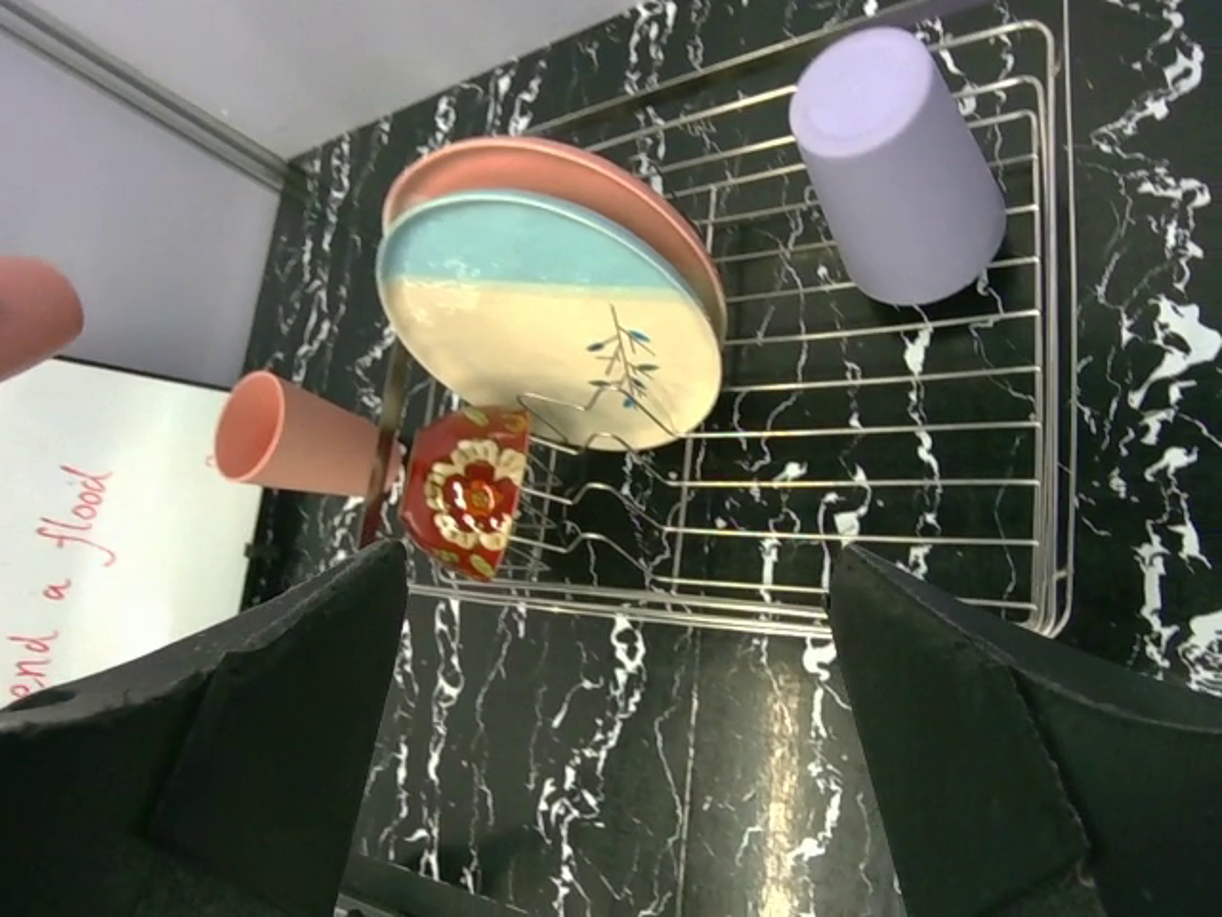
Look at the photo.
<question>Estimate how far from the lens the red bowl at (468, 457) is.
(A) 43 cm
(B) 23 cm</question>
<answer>A</answer>
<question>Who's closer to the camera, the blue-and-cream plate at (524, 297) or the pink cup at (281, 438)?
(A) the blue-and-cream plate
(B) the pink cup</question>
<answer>A</answer>
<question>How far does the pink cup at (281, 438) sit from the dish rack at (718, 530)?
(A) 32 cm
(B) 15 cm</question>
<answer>A</answer>
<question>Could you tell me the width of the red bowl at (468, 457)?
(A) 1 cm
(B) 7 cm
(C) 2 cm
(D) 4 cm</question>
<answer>B</answer>
